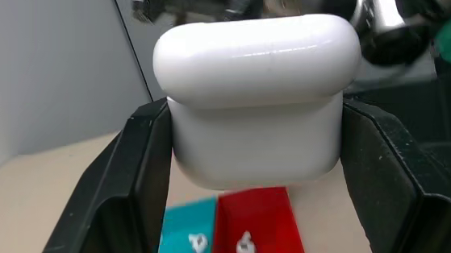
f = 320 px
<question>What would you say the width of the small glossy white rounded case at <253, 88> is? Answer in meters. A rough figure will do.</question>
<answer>0.05 m</answer>
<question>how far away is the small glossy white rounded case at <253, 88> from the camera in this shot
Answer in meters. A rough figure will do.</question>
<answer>0.08 m</answer>
